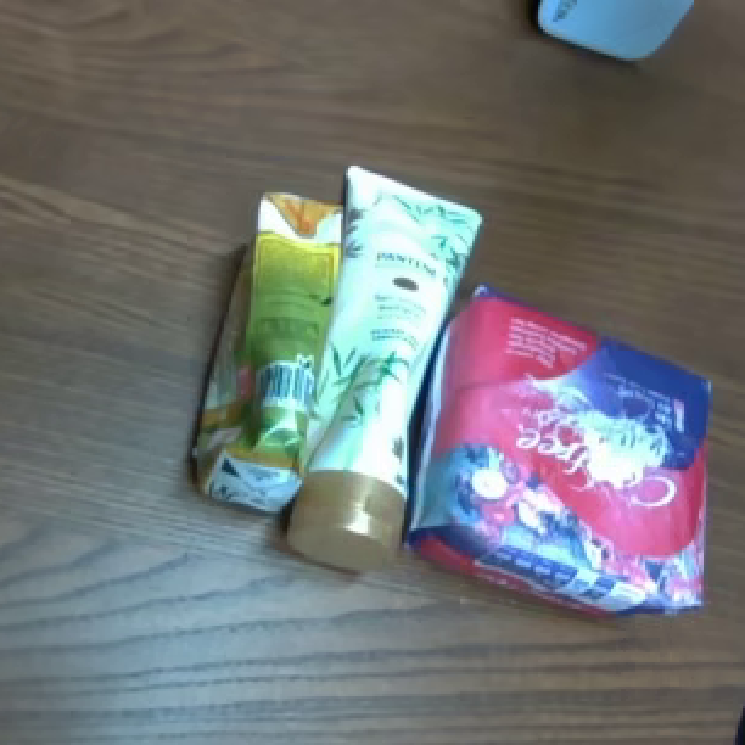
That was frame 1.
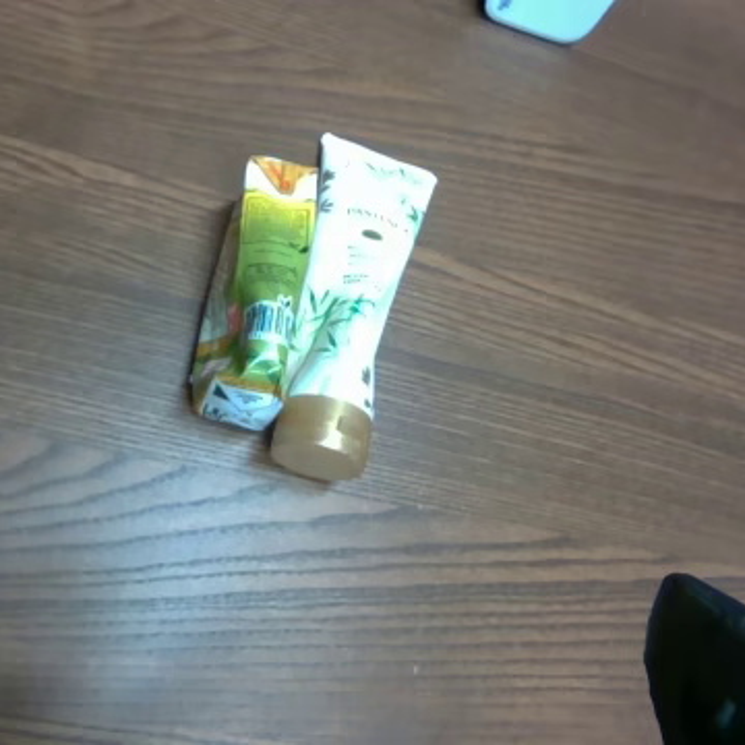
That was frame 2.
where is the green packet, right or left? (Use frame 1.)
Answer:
Left.
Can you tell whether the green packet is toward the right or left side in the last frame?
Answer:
Left.
